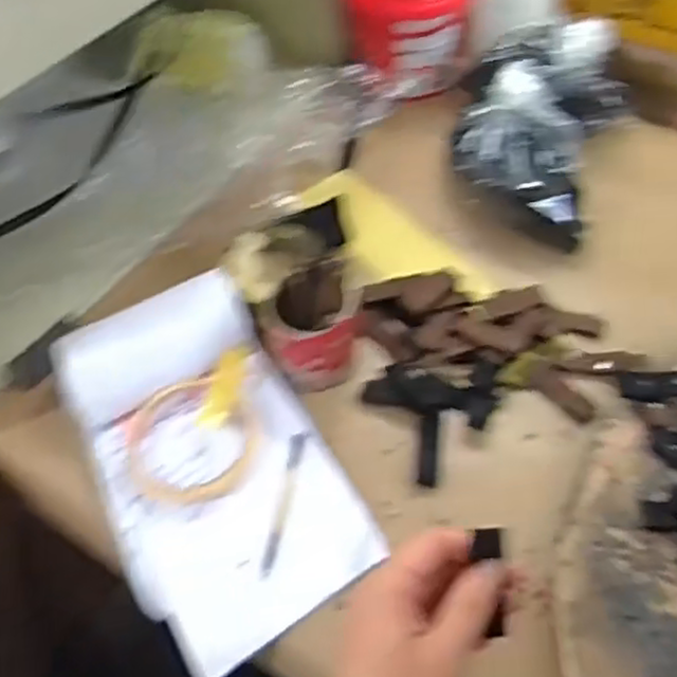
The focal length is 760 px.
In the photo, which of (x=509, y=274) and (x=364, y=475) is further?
(x=509, y=274)

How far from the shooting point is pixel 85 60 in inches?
37.77

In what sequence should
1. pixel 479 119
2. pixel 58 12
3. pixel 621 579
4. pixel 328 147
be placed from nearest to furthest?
pixel 621 579 → pixel 58 12 → pixel 479 119 → pixel 328 147

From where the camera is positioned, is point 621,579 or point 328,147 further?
point 328,147

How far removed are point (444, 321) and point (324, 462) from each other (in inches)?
5.94

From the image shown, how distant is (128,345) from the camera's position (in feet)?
1.919

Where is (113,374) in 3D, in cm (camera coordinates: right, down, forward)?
(-16.0, 2.0, 58.1)

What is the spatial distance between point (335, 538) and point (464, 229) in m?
0.317

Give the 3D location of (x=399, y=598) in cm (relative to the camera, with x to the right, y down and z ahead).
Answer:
(3.1, 12.0, 39.3)

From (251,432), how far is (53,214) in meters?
0.308

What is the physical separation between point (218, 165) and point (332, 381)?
271mm

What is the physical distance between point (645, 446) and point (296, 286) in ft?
0.911

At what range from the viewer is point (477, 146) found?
66.6cm

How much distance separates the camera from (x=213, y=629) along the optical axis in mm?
512

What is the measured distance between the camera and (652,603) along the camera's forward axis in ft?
1.598

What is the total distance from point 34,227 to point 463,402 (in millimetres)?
431

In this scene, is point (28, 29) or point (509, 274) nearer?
point (28, 29)

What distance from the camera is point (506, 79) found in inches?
26.01

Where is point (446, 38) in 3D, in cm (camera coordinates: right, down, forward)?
(12.1, -33.7, 79.6)

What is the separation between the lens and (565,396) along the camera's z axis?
0.578 metres

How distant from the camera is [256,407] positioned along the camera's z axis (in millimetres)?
588

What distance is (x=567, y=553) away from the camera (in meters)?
0.500

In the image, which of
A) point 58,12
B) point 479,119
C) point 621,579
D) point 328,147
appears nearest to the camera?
point 621,579
